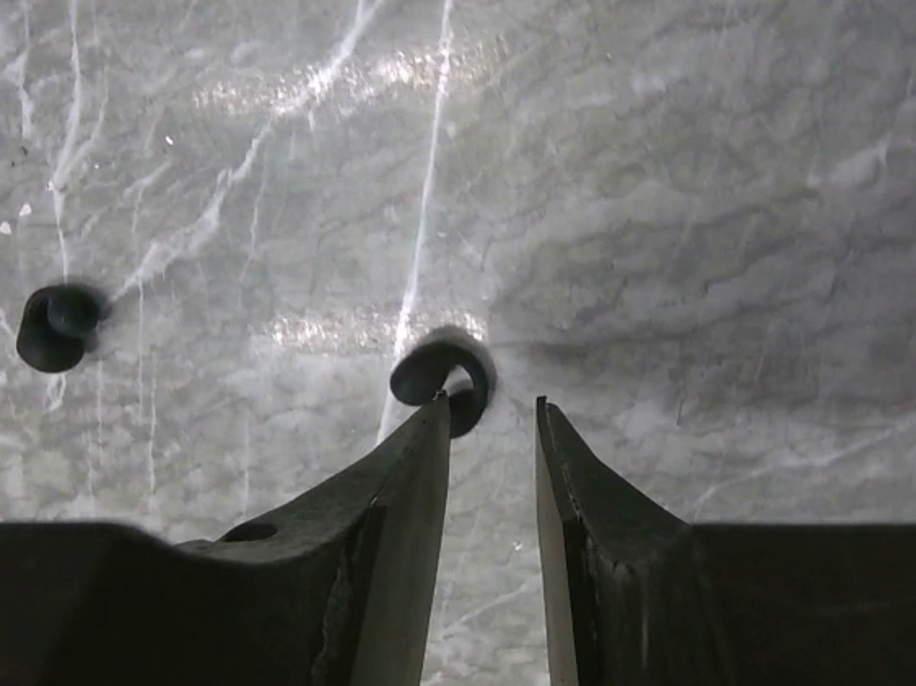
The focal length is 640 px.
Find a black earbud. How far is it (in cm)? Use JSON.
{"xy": [62, 317], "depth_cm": 18.4}
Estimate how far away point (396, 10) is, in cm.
14.4
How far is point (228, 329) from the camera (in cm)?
18.6
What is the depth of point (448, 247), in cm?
16.3
